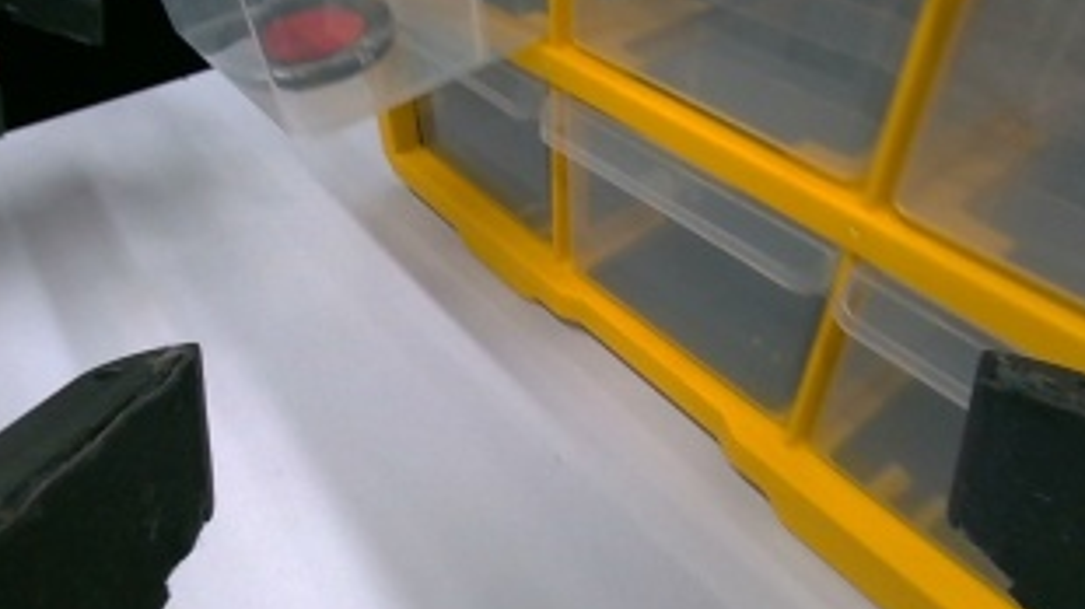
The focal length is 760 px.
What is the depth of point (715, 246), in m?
0.240
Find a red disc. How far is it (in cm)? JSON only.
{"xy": [306, 36], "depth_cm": 20.8}
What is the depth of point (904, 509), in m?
0.225
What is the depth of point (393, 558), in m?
0.257
